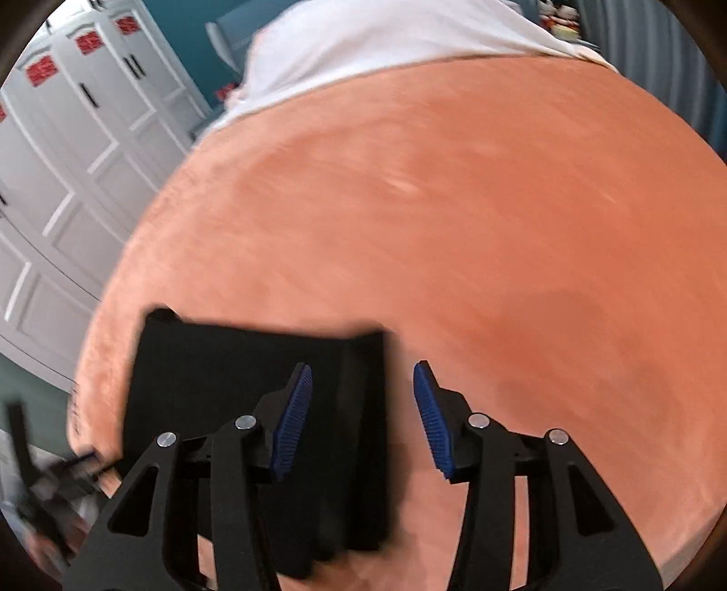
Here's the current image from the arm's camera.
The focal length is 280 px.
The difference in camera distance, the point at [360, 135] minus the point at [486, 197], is 16 centimeters.
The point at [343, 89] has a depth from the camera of 62 centimeters.
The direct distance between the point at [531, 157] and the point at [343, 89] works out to 59 centimeters.
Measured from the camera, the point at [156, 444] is 6 centimeters away.
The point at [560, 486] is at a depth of 5 centimeters.
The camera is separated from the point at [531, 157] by 28 centimeters.
